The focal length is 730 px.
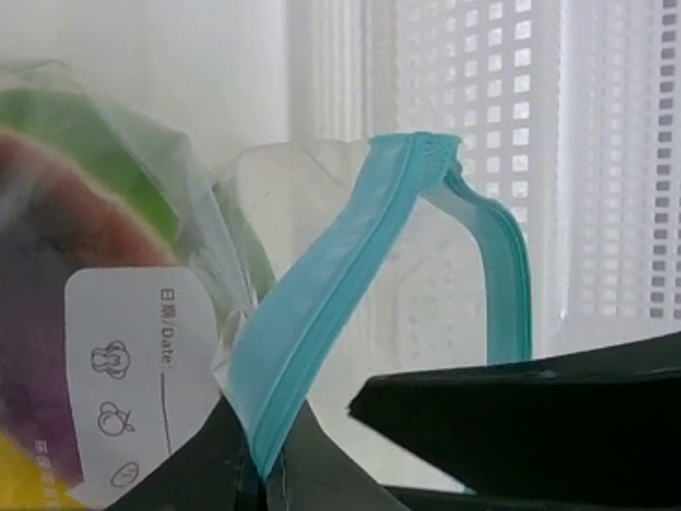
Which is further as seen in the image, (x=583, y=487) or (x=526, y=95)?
(x=526, y=95)

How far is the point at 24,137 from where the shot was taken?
0.215 meters

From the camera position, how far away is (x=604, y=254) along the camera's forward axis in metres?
0.514

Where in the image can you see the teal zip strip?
(334, 287)

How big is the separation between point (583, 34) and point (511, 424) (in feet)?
1.361

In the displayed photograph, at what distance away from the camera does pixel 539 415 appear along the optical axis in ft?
0.511

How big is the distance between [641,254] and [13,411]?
16.81 inches

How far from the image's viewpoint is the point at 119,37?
26.1 centimetres

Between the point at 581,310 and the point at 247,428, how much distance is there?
0.448 meters

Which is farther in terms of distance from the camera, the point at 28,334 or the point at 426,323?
the point at 426,323

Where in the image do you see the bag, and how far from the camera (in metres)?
(28,260), 0.198 metres

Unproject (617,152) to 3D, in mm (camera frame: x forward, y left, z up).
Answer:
(507, -182, 68)

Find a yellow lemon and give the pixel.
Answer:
(0, 473)

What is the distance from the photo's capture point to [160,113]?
10.86 inches

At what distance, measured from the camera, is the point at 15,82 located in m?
0.232

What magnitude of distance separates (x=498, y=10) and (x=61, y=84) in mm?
174

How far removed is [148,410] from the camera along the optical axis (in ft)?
0.570

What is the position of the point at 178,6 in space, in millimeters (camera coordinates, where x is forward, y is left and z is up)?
(280, 63, 96)

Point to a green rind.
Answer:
(82, 136)

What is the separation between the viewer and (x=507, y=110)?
300 millimetres

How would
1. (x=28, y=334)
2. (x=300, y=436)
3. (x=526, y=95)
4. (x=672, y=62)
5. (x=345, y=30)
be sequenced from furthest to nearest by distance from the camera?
(x=672, y=62) > (x=345, y=30) > (x=526, y=95) > (x=28, y=334) > (x=300, y=436)
